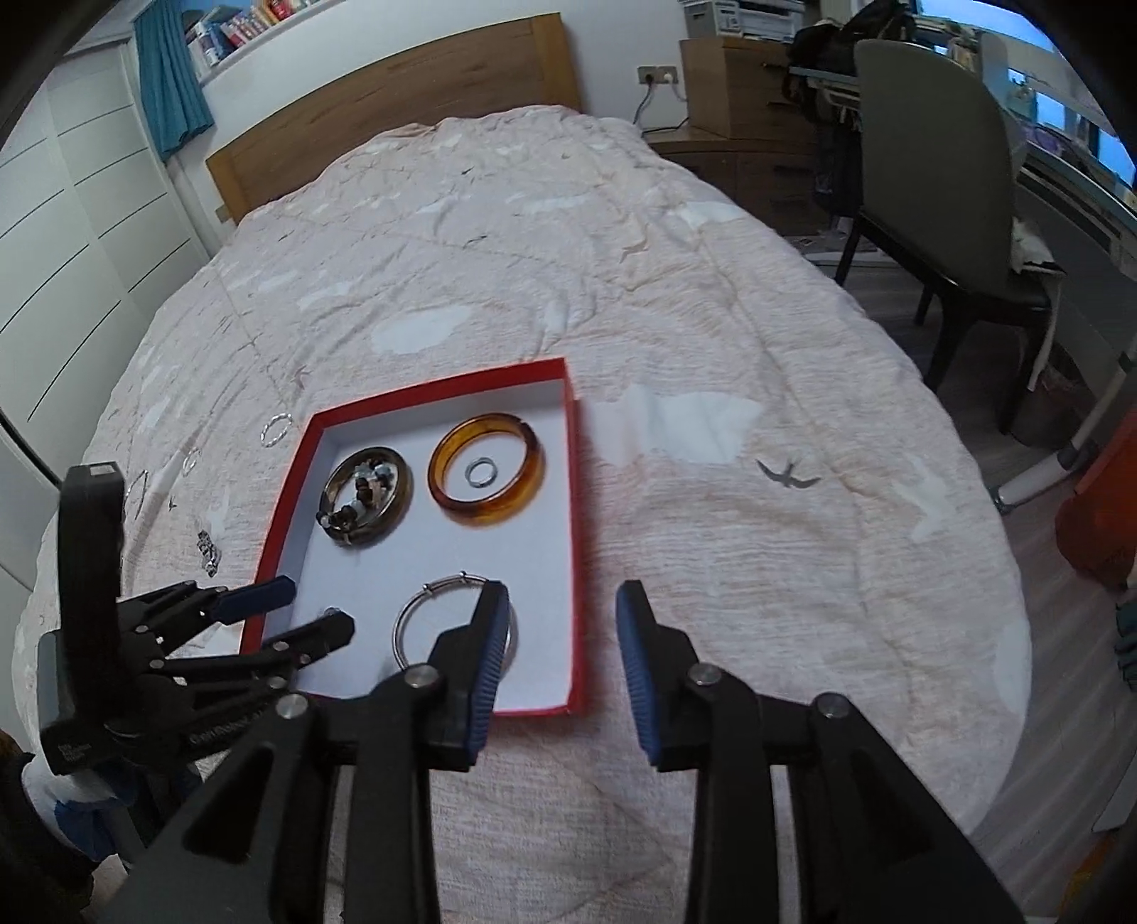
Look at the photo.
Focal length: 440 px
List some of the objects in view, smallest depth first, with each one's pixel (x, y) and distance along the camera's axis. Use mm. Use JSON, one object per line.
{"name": "silver ring", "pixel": [428, 591], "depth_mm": 232}
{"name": "red box", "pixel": [536, 552], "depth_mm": 236}
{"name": "amber bangle", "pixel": [496, 507], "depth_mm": 251}
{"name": "dark brown bangle", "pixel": [369, 517], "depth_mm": 264}
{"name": "wooden drawer cabinet", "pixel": [774, 183], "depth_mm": 1207}

